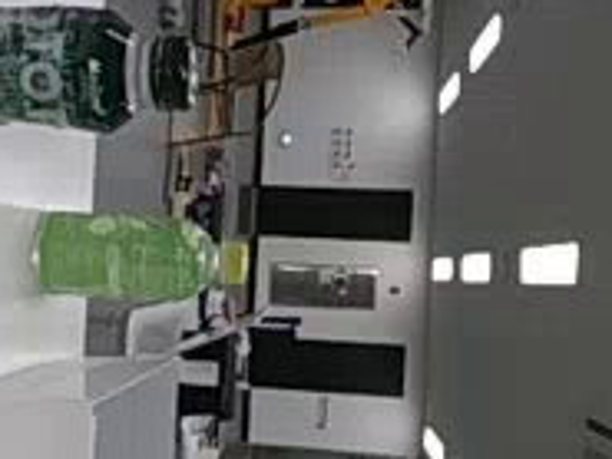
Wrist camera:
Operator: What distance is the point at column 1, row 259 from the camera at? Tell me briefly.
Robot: I'd say 1.4 feet.
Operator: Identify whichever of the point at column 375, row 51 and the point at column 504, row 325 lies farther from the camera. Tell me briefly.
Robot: The point at column 375, row 51 is the farther one.
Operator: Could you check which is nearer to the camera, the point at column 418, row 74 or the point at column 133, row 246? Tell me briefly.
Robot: I'd say the point at column 133, row 246.
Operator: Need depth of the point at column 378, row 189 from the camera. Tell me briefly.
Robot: Roughly 32.2 feet.
